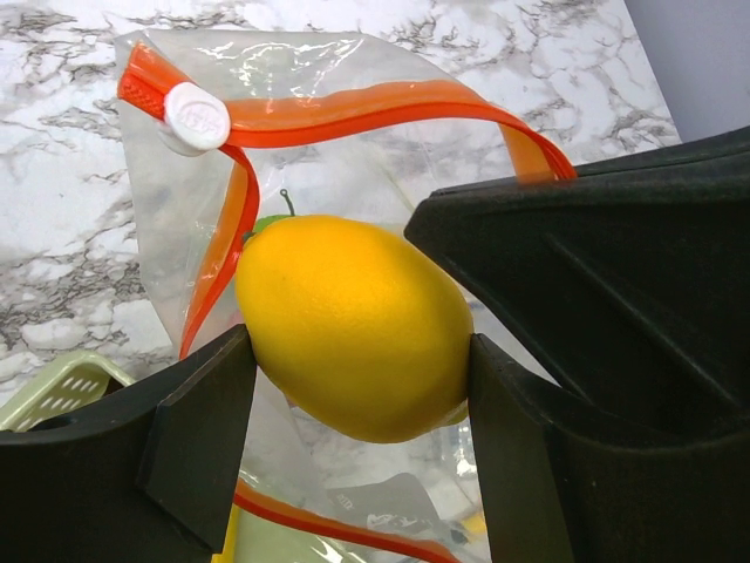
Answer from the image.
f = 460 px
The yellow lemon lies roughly 2.8 cm from the fingertips.
